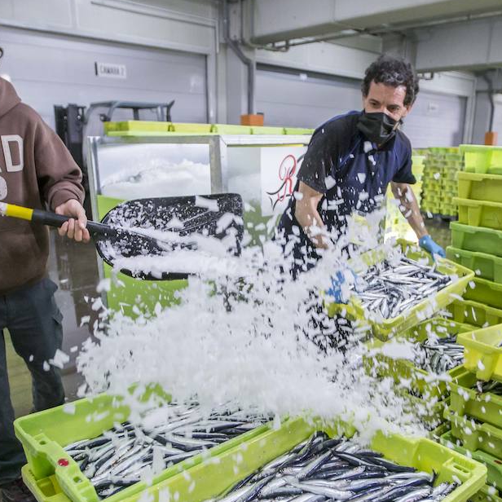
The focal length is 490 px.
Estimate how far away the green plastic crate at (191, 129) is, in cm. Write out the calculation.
Endpoints: (171, 128), (212, 129)
True span ~ 38.0 cm
Span in the image = sqrt((212 - 171)**2 + (129 - 128)**2) = 41 px
Distance from the camera = focal length * true span / span in the image = 490 * 38.0 / 41 = 454.1 cm
